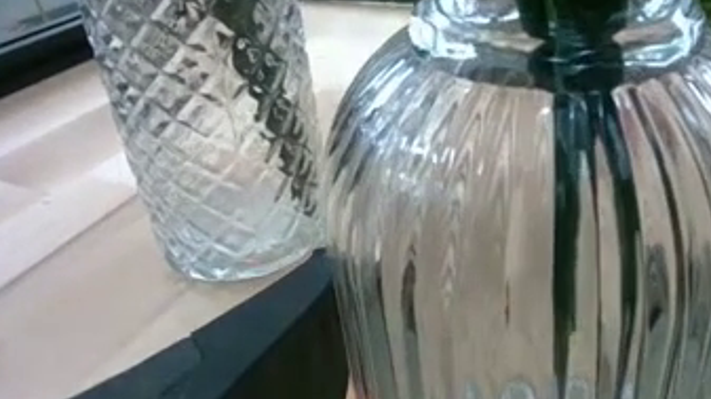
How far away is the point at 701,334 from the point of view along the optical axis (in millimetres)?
75

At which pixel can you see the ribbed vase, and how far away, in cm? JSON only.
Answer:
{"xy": [558, 260], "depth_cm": 7.2}

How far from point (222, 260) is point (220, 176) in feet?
0.093

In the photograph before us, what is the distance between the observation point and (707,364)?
3.05 inches

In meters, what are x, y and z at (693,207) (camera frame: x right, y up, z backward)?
(0.037, -0.001, -0.070)

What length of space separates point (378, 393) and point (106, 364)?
121 millimetres

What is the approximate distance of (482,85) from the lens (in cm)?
7.3

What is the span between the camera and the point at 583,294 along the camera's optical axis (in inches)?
2.84

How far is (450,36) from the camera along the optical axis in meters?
0.076

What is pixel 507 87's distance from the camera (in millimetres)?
72

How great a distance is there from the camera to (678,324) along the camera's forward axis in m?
0.073

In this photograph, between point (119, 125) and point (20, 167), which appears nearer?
point (119, 125)

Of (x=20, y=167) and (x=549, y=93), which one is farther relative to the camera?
(x=20, y=167)

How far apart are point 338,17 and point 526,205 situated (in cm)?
35.1

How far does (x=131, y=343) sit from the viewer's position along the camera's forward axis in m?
0.197

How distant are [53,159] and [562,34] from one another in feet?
0.862

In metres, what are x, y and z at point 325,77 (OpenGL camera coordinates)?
(-0.013, 0.059, -0.333)

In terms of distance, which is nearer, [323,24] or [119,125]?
[119,125]
